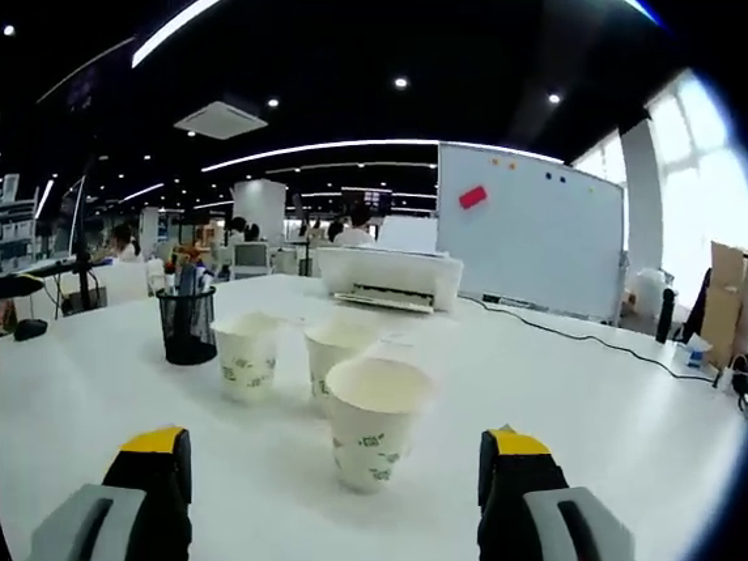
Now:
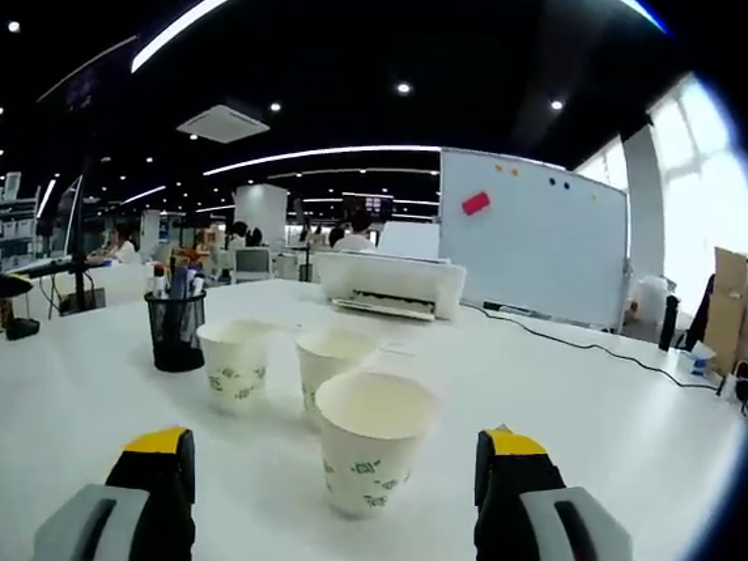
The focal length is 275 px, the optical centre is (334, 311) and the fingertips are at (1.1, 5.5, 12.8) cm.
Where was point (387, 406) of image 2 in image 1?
[389, 387]
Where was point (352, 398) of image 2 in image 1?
[358, 380]
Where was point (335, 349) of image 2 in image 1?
[339, 339]
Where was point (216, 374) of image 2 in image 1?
[230, 365]
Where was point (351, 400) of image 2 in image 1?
[357, 382]
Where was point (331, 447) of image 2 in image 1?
[340, 426]
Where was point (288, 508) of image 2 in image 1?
[297, 485]
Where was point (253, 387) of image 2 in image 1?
[263, 377]
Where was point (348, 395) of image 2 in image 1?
[355, 378]
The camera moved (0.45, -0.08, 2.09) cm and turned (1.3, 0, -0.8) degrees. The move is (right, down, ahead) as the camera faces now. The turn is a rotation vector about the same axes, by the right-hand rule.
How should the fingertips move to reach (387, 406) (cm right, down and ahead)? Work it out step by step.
Match in image 1: (389, 387)
Lens distortion: too large to triangulate
Depth by eye ≈ 15.1 cm
Right of the camera ≈ 3.1 cm
Down from the camera ≈ 5.5 cm
From the fingertips = (right, down, depth) − fingertips = (3.1, 5.5, 15.1) − (1.1, 5.5, 12.8) = (2.0, 0.0, 2.3) cm
Between the fingers? no
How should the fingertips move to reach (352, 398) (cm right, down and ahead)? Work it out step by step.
Match in image 1: (358, 380)
Lens distortion: too large to triangulate
Depth by eye ≈ 15.7 cm
Right of the camera ≈ 1.0 cm
Down from the camera ≈ 5.2 cm
From the fingertips = (right, down, depth) − fingertips = (1.0, 5.2, 15.7) − (1.1, 5.5, 12.8) = (-0.1, -0.3, 2.9) cm
Between the fingers? no
